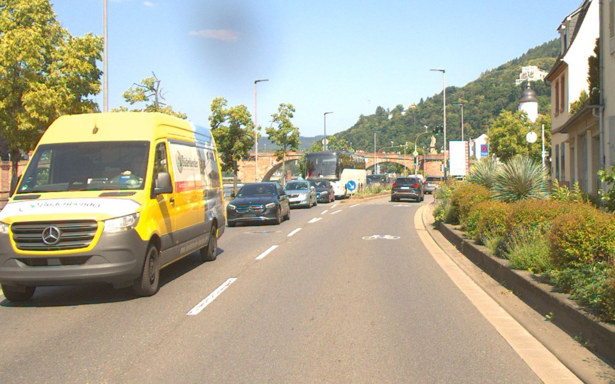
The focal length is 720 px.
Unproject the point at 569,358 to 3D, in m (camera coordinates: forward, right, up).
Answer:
(5.95, 2.21, -1.34)

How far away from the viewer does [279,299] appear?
9.42 meters

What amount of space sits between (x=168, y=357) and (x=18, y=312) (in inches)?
145

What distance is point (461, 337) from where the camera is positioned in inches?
269

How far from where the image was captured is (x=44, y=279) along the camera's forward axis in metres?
9.48

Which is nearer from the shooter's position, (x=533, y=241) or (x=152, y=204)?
(x=533, y=241)

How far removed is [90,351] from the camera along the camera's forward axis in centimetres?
697

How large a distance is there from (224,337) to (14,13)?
18922 mm

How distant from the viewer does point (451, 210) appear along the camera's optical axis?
1925cm

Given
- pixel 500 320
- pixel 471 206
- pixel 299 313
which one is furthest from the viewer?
pixel 471 206

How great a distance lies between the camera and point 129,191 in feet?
33.4

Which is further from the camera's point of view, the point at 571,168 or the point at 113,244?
the point at 571,168

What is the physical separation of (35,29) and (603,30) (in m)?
17.4

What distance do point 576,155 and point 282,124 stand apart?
3155cm

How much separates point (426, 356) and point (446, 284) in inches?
164

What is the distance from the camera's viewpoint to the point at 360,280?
10939mm

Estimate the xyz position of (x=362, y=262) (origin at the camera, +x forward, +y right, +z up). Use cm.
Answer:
(1328, 101, -125)

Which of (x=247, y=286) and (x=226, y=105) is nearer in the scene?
(x=247, y=286)

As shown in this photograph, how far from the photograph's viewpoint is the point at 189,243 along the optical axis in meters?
12.2

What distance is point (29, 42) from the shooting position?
21.3 metres

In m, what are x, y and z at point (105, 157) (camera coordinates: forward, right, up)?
(13.15, -3.58, 0.59)

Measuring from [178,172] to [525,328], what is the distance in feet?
21.2

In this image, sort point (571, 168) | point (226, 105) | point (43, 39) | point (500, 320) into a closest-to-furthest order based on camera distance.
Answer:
point (500, 320), point (43, 39), point (571, 168), point (226, 105)
